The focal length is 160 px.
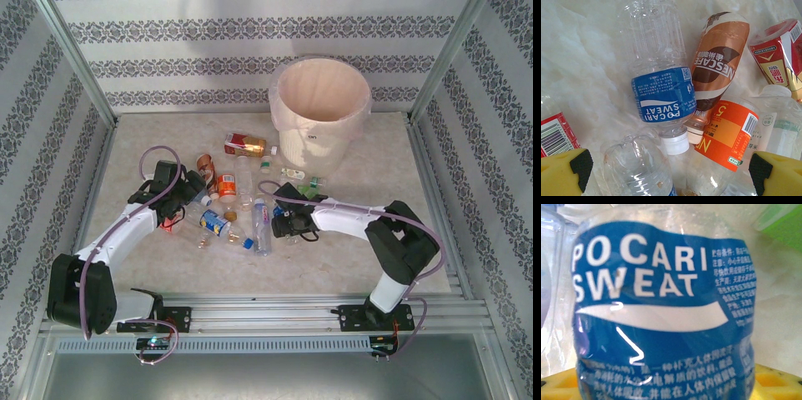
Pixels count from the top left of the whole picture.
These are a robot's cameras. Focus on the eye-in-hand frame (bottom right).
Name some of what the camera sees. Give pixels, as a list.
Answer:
- Pocari Sweat bottle (659,306)

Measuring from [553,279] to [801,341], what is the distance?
15.4cm

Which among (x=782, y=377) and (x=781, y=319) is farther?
(x=781, y=319)

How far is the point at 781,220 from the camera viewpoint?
0.271 ft

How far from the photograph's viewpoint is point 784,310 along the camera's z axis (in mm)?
90

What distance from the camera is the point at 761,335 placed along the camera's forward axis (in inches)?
3.64

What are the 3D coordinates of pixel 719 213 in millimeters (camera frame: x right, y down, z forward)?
(26, -49, 86)

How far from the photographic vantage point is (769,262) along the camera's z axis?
0.088 m

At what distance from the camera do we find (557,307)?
0.106 m

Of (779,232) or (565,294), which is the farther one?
(565,294)

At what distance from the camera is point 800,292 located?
8.8cm

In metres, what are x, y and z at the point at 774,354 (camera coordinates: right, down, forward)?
(0.060, 0.030, 0.093)

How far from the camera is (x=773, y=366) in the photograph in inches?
3.69

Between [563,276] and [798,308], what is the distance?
14.2 cm

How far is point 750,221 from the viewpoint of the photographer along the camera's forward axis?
86 mm

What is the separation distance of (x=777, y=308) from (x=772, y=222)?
0.153 feet
